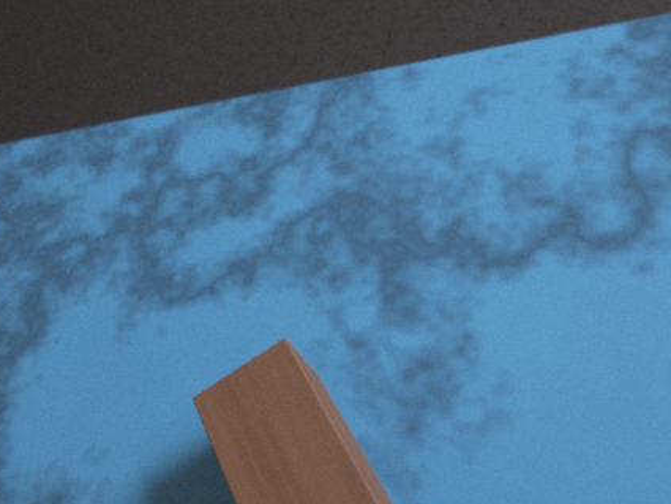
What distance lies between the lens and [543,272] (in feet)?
0.96

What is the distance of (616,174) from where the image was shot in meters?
0.31

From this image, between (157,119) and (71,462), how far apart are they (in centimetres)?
23.5

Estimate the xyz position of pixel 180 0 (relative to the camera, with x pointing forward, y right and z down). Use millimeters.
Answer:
(1748, -444, -718)

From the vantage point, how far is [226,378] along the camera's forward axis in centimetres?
25.6

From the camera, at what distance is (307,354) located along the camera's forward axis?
0.31 metres

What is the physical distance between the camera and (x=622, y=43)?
0.35m

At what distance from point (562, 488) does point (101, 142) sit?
14.18 inches

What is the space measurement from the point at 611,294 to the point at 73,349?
0.28m

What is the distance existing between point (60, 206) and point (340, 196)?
20.1 centimetres

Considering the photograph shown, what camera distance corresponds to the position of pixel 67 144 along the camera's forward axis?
17.62 inches

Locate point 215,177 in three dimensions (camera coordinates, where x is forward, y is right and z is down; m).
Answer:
(0.386, -0.076, -0.047)

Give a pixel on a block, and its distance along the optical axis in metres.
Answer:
(288, 447), 0.234 metres

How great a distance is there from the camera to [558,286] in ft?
0.95

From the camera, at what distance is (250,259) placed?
0.34m
